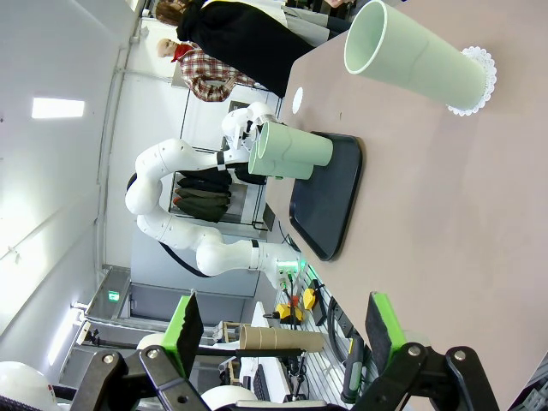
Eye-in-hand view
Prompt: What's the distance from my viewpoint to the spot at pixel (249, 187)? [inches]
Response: 191.2 in

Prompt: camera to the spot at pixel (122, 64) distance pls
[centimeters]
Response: 358.9 cm

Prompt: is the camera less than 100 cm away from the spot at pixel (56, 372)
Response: no

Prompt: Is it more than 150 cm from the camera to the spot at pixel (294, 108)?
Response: no

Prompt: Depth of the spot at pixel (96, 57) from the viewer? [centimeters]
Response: 290.9 cm

